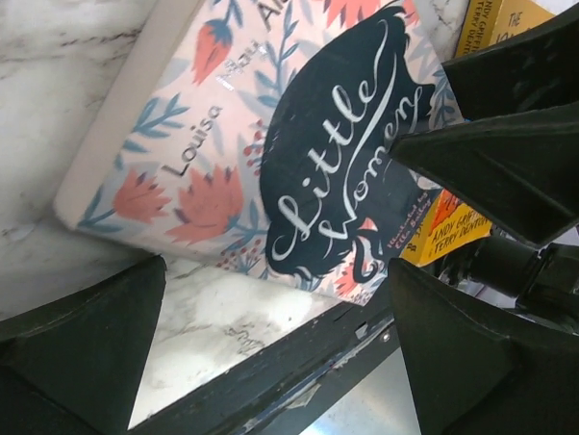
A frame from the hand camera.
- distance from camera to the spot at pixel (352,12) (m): 0.13
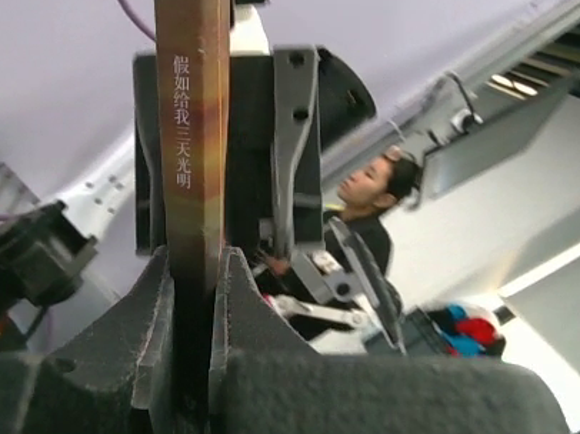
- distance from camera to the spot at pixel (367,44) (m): 0.82
